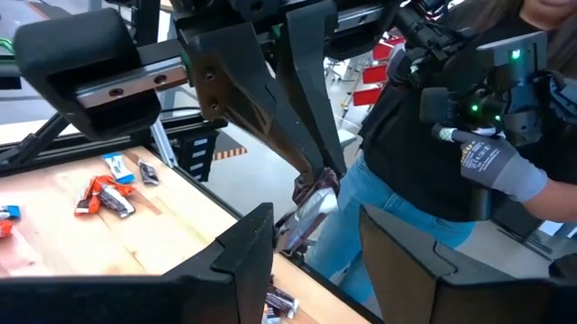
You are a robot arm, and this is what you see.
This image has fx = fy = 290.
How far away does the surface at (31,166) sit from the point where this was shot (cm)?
51.7 cm or so.
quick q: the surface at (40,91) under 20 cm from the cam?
yep
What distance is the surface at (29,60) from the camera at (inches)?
About 3.9 in.
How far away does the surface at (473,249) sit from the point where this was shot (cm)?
That's 232.4 cm.
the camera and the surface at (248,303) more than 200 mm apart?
nope
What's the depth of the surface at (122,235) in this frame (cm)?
Maybe 46.0 cm.
